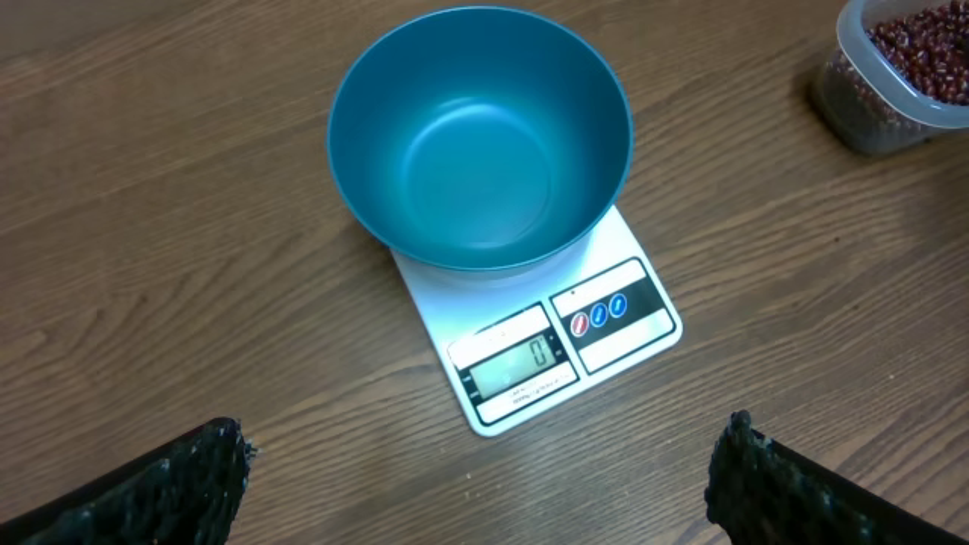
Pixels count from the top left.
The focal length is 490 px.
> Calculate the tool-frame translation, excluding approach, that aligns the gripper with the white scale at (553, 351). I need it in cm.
right: 4.3 cm, down: 11.2 cm
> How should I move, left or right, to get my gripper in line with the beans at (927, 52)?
right
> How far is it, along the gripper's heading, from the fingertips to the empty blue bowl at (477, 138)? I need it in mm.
273 mm
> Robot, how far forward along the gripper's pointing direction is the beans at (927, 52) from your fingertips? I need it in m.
0.303 m
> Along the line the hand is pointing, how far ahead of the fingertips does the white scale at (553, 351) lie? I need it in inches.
7.5 in
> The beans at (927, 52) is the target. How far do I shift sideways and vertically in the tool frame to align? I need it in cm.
right: 30.7 cm, up: 6.1 cm
